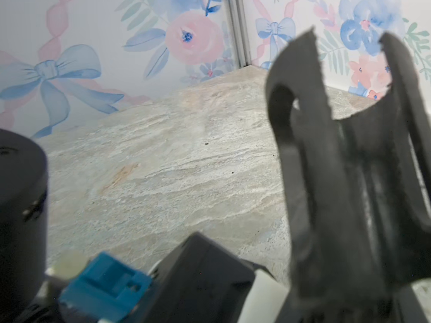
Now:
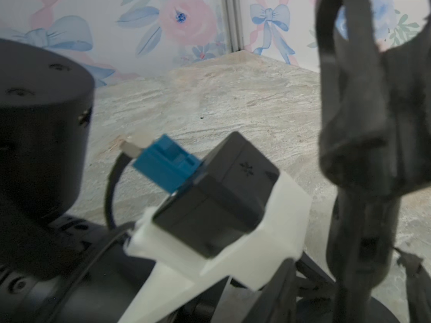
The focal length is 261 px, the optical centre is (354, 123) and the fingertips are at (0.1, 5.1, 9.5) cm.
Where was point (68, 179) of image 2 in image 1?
[24, 274]
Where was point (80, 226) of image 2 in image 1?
[44, 318]
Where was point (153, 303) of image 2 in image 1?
out of view
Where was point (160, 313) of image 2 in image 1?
out of view
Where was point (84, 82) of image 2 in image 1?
[34, 166]
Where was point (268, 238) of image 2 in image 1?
out of view
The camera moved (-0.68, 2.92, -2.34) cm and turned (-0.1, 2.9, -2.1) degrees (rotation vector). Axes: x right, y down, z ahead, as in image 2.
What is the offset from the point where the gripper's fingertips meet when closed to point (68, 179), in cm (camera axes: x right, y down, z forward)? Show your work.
Match in image 1: (24, 274)
Lens distortion: small
Corrected for the turn = (24, 274) rotated by (0.1, -2.9, 2.1) degrees = (-18, 271)
Shift in y = 271 - 179 = 92 px
Pixels from centre = 271 - 123 = 148 px
Depth = (focal length * move down - pixels from centre * move ahead) / shift = (261 * 2.92 - 148 * (-2.34)) / 92 = (762.12 - (-346.32)) / 92 = 1108.44 / 92 = 12.0 cm
Right of the camera ~ -13.2 cm
Down from the camera ~ 2.4 cm
Offset = (right, down, depth) - fingertips = (-13.2, 2.4, 12.0) - (0.1, 5.1, 9.5) = (-13.3, -2.7, 2.5) cm
Between the fingers? no
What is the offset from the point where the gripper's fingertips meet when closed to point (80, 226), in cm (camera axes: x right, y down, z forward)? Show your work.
Match in image 1: (44, 318)
Lens distortion: small
Corrected for the turn = (44, 318) rotated by (0.1, -2.9, 2.1) degrees = (3, 318)
Shift in y = 318 - 226 = 92 px
Pixels from centre = 318 - 123 = 195 px
Depth = (focal length * move down - pixels from centre * move ahead) / shift = (261 * 2.92 - 195 * (-2.34)) / 92 = (762.12 - (-456.3)) / 92 = 1218.42 / 92 = 13.2 cm
Right of the camera ~ -13.9 cm
Down from the camera ~ 4.9 cm
Offset = (right, down, depth) - fingertips = (-13.9, 4.9, 13.2) - (0.1, 5.1, 9.5) = (-14.0, -0.2, 3.7) cm
Between the fingers? no
